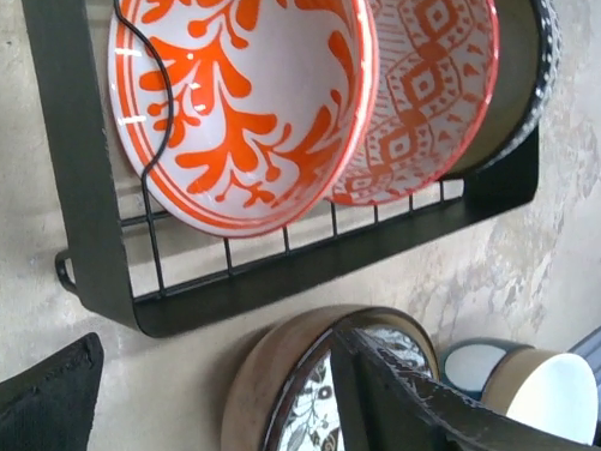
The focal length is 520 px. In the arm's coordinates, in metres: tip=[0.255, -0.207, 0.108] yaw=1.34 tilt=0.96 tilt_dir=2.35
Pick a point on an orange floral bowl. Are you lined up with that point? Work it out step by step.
Orange floral bowl: at (254, 25)
Where the gripper would land if it went straight down: (96, 297)
Gap right in the image ≈ 0.049 m
Gap up in the image ≈ 0.114 m
Image right, in the arm's axes = (cos(yaw), sin(yaw)) = (cos(1.34), sin(1.34)) = (0.229, 0.973)
Image up, in the arm's axes = (-sin(yaw), cos(yaw)) = (-0.973, 0.229)
Move = gap right × image right + gap up × image up = 0.049 × (0.229, 0.973) + 0.114 × (-0.973, 0.229) = (-0.100, 0.074) m
Goal = tip + move = (0.255, -0.207) + (-0.100, 0.074) = (0.155, -0.133) m
Length of the move = √((-0.100)² + 0.074²) = 0.124 m
Lined up (within 0.02 m)? 0.124 ≥ 0.02, so no
